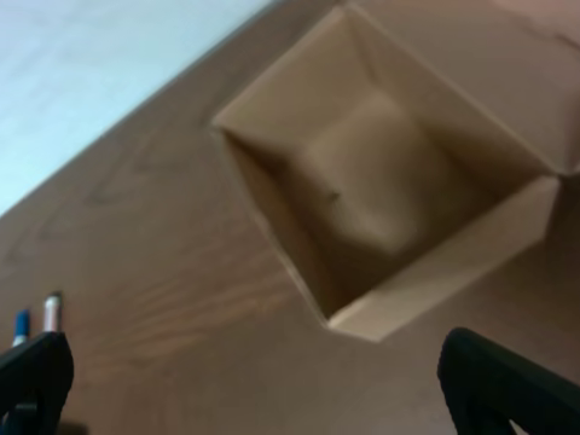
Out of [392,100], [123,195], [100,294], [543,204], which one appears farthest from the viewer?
[123,195]

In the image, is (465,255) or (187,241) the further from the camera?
(187,241)

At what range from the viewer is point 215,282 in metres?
0.381

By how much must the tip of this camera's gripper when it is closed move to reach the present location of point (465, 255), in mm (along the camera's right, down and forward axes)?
(113, -12, 148)

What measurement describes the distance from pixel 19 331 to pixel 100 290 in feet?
0.478

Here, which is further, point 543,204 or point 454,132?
point 454,132

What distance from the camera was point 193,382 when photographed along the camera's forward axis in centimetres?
35.5

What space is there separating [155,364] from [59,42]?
0.379m

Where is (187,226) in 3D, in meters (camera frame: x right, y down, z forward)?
(-0.112, 0.010, 0.422)

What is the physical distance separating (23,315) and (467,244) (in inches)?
21.28

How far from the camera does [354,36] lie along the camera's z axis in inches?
12.10

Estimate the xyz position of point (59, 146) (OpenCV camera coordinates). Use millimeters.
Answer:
(-344, -106, 552)

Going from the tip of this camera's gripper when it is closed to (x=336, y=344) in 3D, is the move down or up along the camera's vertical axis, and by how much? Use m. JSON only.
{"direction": "down", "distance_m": 0.065}

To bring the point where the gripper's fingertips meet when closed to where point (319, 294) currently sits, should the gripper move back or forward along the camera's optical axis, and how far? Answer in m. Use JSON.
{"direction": "forward", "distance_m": 0.155}

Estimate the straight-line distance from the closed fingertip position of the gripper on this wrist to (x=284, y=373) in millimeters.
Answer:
245

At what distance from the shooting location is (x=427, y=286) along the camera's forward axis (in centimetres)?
25.3

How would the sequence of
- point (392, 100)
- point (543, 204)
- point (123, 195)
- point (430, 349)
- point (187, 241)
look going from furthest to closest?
point (123, 195) → point (187, 241) → point (392, 100) → point (430, 349) → point (543, 204)

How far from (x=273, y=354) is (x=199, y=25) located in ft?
1.291

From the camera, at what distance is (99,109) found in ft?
1.714

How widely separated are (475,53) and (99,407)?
1.617ft

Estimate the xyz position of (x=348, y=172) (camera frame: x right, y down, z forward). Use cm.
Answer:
(5.1, -4.1, 35.7)

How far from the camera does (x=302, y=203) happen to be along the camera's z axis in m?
0.367

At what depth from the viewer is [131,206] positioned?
0.475 m

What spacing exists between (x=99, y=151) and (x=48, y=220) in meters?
0.129

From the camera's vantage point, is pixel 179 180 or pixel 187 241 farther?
pixel 179 180

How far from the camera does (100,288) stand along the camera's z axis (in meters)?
0.452

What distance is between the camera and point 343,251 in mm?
335
